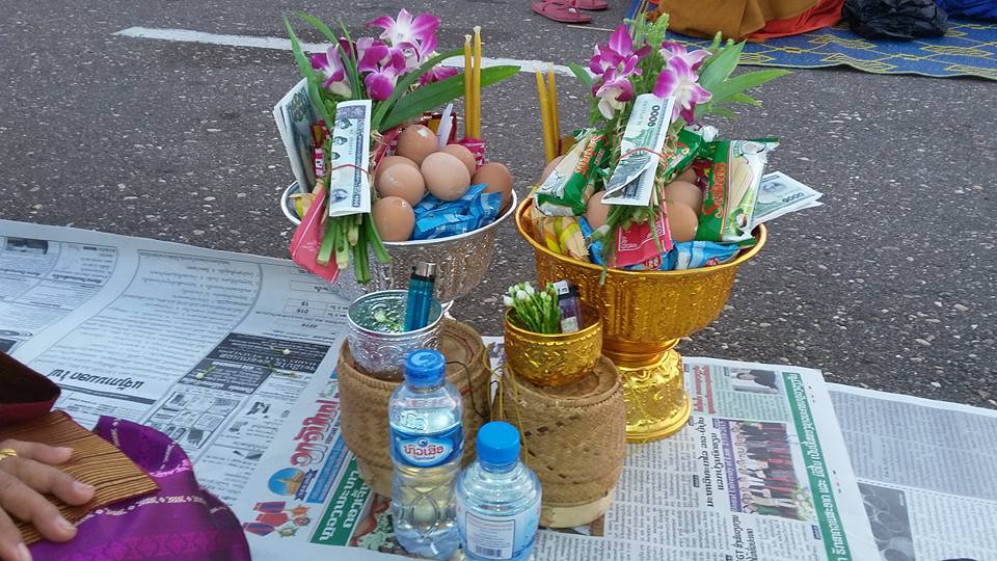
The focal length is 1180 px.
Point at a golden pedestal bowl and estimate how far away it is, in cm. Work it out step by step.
Pixel: (645, 324)
Opposite edges: (531, 197), (689, 413)
Size in pixels = √((689 − 531)² + (413 − 197)²) = 268 px
True size ≈ 28.2 cm
Distance = focal length × true size ÷ size in pixels = 1180 × 28.2 ÷ 268 = 124.2 cm
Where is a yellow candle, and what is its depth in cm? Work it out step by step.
Pixel: (477, 82)
Opposite edges: (476, 25), (477, 137)
Size in pixels = √((477 − 476)² + (137 − 25)²) = 112 px
True size ≈ 12.2 cm
Distance = focal length × true size ÷ size in pixels = 1180 × 12.2 ÷ 112 = 128.5 cm
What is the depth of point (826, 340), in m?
1.594
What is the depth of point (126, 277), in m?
1.579
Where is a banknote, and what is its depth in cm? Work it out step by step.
Pixel: (350, 159)
Opposite edges: (347, 214), (353, 100)
Size in pixels = √((353 − 347)² + (214 − 100)²) = 114 px
True size ≈ 11.8 cm
Distance = focal length × true size ÷ size in pixels = 1180 × 11.8 ÷ 114 = 122.1 cm
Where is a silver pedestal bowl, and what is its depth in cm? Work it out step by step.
Pixel: (440, 251)
Opposite edges: (285, 214), (490, 262)
Size in pixels = √((490 − 285)² + (262 − 214)²) = 211 px
True size ≈ 23.0 cm
Distance = focal length × true size ÷ size in pixels = 1180 × 23.0 ÷ 211 = 128.6 cm
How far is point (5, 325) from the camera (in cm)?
148.6
